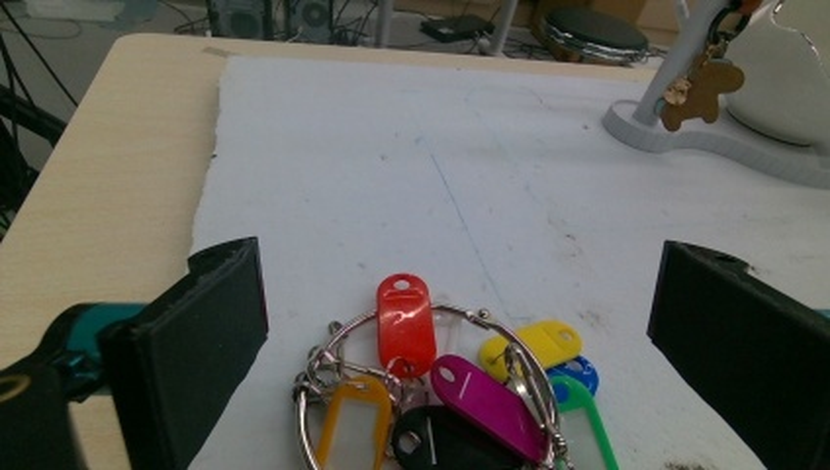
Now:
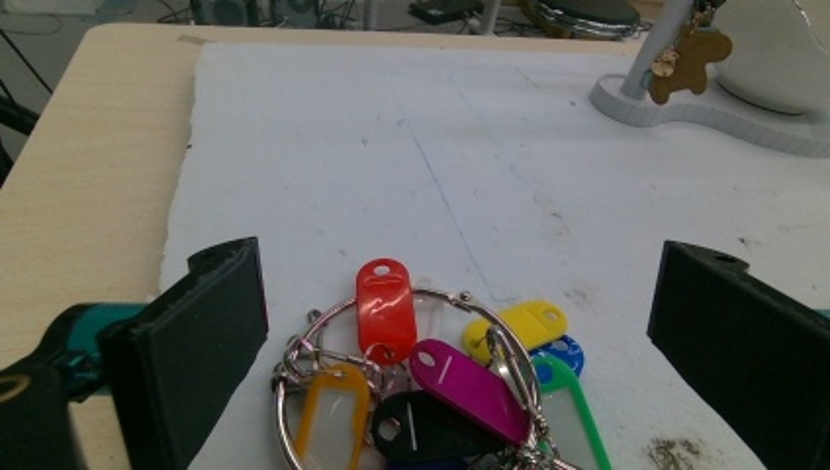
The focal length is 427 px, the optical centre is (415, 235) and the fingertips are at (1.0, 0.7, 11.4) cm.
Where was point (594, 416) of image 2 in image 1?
[609, 437]
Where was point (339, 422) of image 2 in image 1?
[361, 433]
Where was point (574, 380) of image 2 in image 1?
[590, 401]
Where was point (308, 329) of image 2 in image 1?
[329, 341]
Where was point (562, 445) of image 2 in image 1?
[579, 465]
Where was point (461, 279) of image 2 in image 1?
[477, 296]
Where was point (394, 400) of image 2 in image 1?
[413, 414]
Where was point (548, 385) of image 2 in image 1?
[564, 405]
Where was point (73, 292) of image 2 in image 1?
[98, 295]
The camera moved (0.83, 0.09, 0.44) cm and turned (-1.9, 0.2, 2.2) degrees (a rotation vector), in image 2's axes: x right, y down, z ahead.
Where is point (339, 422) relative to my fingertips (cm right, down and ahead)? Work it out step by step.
Match in image 1: (361, 433)
Lens distortion: small
Corrected for the turn = (361, 433) rotated by (1.9, -0.2, -2.2) degrees = (368, 418)
Parallax in x = 368 − 339 = 29 px
Pixels from centre = 368 − 415 = -47 px
Depth = (focal length × move right − pixels from centre × move ahead) ÷ parallax = (427 × 0.83 − (-47) × 0.44) ÷ 29 = (354.41 − (-20.68)) ÷ 29 = 375.09 ÷ 29 = 12.9 cm
Right of the camera = (x − centre x) × depth ÷ focal length = (339 − 415) × 12.9 ÷ 427 = -2.3 cm
Down from the camera = (y − centre y) × depth ÷ focal length = (422 − 235) × 12.9 ÷ 427 = 5.6 cm
From the fingertips = (right, down, depth) − fingertips = (-2.3, 5.6, 12.9) − (1.0, 0.7, 11.4) = (-3.3, 4.9, 1.5) cm
Between the fingers? no
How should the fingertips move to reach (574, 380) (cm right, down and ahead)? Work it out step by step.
Match in image 1: (590, 401)
Lens distortion: small
Corrected for the turn = (590, 401) rotated by (1.9, -0.2, -2.2) degrees = (592, 378)
Parallax in x = 592 − 574 = 18 px
Pixels from centre = 592 − 415 = 177 px
Depth = (focal length × move right − pixels from centre × move ahead) ÷ parallax = (427 × 0.83 − 177 × 0.44) ÷ 18 = (354.41 − 77.88) ÷ 18 = 276.53 ÷ 18 = 15.4 cm
Right of the camera = (x − centre x) × depth ÷ focal length = (574 − 415) × 15.4 ÷ 427 = 5.7 cm
Down from the camera = (y − centre y) × depth ÷ focal length = (380 − 235) × 15.4 ÷ 427 = 5.2 cm
From the fingertips = (right, down, depth) − fingertips = (5.7, 5.2, 15.4) − (1.0, 0.7, 11.4) = (4.7, 4.5, 4.0) cm
Between the fingers? no
